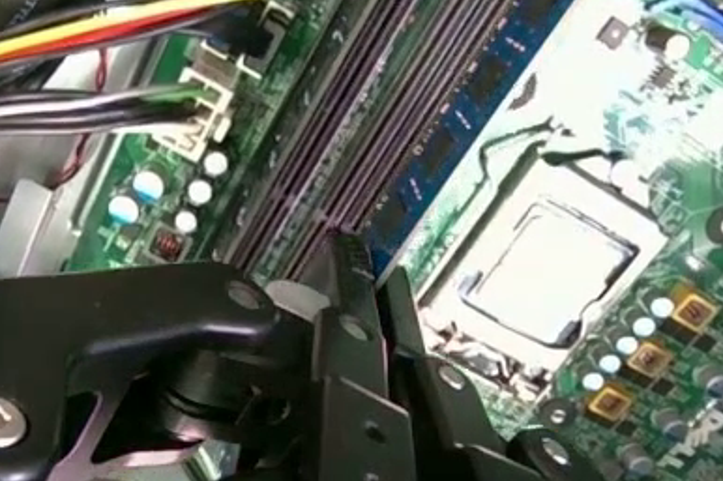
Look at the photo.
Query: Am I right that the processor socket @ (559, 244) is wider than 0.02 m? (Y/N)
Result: Y
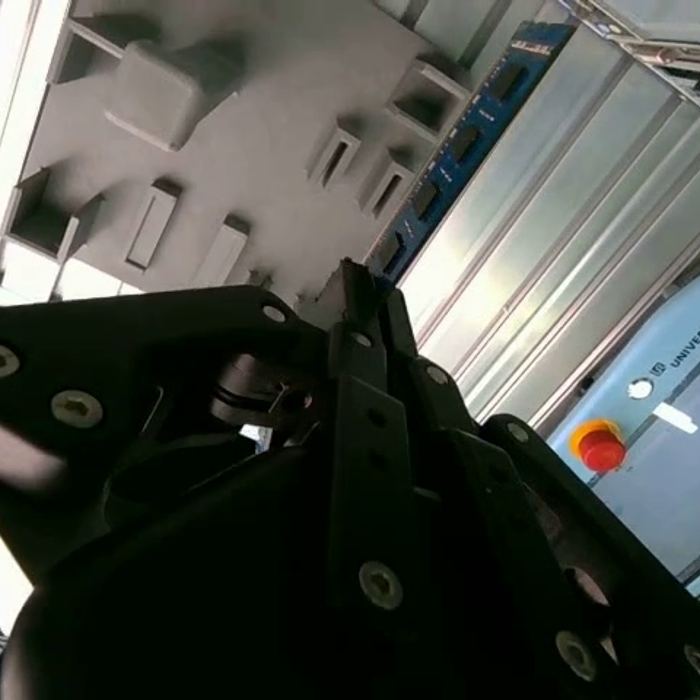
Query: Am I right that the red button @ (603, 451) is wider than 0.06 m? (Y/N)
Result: N
